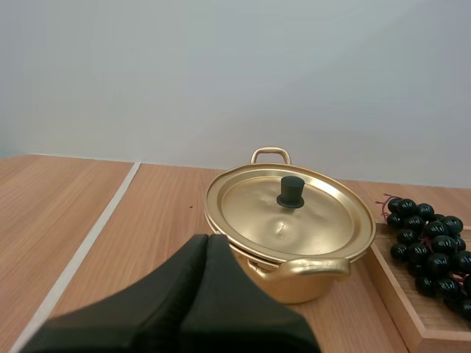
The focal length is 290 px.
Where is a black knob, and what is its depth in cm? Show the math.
Position in the image: (291, 191)
Endpoints: (290, 176), (290, 207)
Apparent size = 207 - 176 = 31 px
Real size ≈ 3.1 cm
Depth = focal length · real size / apparent size = 290 · 3.1 / 31 = 29.0 cm
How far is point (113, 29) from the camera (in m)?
0.39
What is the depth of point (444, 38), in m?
0.40
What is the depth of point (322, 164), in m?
0.49
